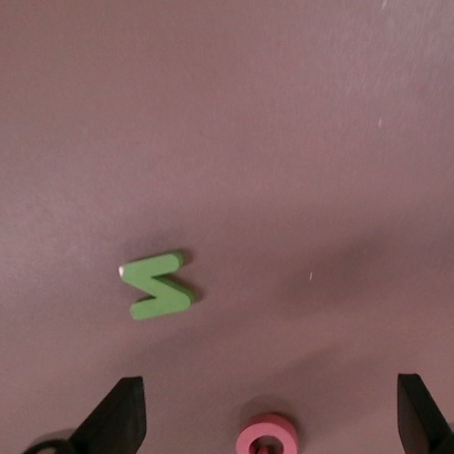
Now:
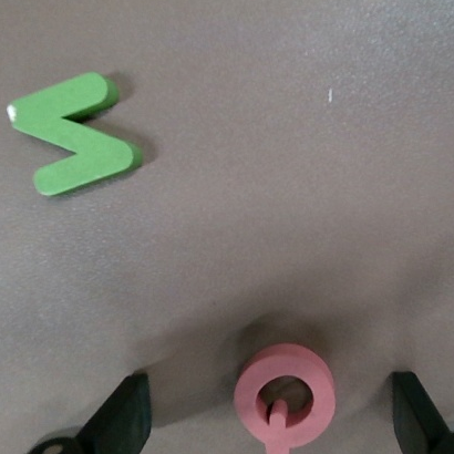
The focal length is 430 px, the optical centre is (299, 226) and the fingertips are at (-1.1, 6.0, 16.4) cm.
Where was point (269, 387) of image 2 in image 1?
[258, 441]
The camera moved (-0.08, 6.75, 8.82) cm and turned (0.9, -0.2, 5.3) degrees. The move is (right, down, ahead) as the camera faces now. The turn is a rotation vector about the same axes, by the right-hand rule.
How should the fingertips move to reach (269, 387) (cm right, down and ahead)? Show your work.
Same point in image 1: (258, 441)
Lens distortion: small
Without the rotation = (258, 441) rotated by (-0.9, 0.2, -5.3) degrees = (280, 452)
Disparity in y = 452 - 387 = 65 px
Pixels from centre = 452 - 226 = 226 px
Depth = (focal length * move down - pixels from centre * move ahead) / disparity = (430 * 6.75 - 226 * 8.82) / 65 = (2902.5 - 1993.32) / 65 = 909.18 / 65 = 14.0 cm
Right of the camera = (x - centre x) * depth / focal length = (269 - 299) * 14.0 / 430 = -1.0 cm
Down from the camera = (y - centre y) * depth / focal length = (387 - 226) * 14.0 / 430 = 5.2 cm
Offset = (right, down, depth) - fingertips = (-1.0, 5.2, 14.0) - (-1.1, 6.0, 16.4) = (0.1, -0.8, -2.4) cm
Between the fingers? yes
